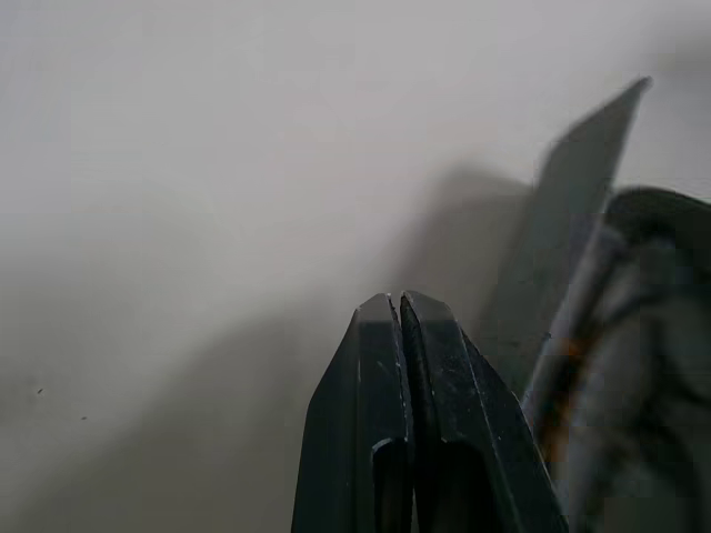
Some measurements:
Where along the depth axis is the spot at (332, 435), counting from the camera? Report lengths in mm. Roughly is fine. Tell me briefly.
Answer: Measured from the camera, the spot at (332, 435) is 60 millimeters away.
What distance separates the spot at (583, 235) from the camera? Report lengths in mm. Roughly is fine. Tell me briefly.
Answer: In this image, the depth of the spot at (583, 235) is roughly 94 millimeters.
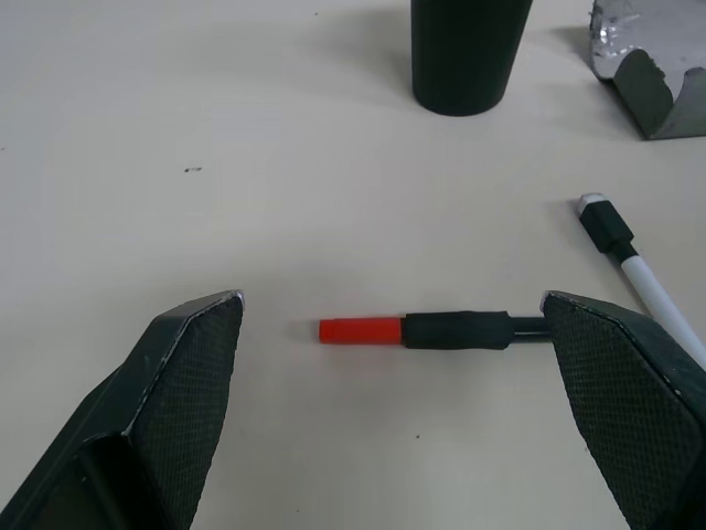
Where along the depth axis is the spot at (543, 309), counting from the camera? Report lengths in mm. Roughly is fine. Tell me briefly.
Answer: Measured from the camera, the spot at (543, 309) is 105 millimeters away.
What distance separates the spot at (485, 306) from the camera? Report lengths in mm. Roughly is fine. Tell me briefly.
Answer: In this image, the depth of the spot at (485, 306) is roughly 183 millimeters.
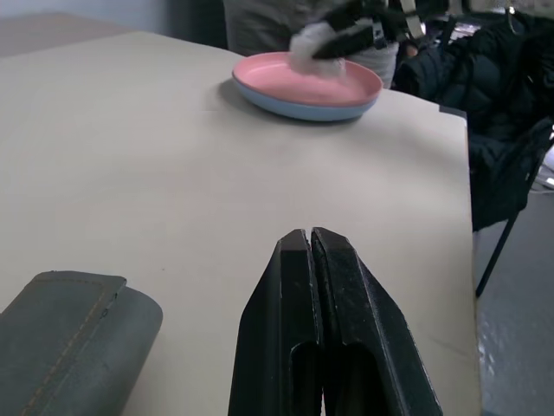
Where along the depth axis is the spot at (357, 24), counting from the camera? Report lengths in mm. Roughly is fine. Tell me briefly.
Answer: Measured from the camera, the spot at (357, 24) is 352 millimeters away.
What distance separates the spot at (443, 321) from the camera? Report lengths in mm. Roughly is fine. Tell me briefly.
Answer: In this image, the depth of the spot at (443, 321) is roughly 200 millimeters.
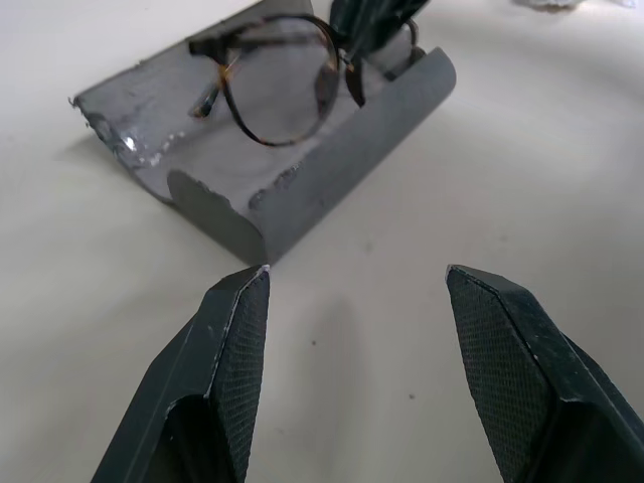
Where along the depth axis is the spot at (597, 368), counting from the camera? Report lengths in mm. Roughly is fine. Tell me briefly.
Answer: Measured from the camera, the spot at (597, 368) is 62 millimeters away.
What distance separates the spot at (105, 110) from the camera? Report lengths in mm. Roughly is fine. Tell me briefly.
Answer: In this image, the depth of the spot at (105, 110) is roughly 196 millimeters.
